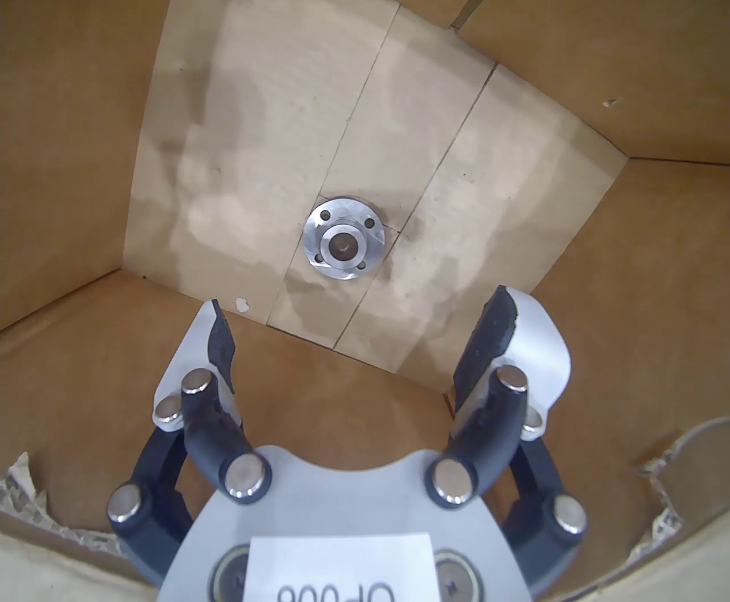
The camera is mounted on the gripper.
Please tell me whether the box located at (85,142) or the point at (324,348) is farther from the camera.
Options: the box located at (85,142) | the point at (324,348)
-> the point at (324,348)
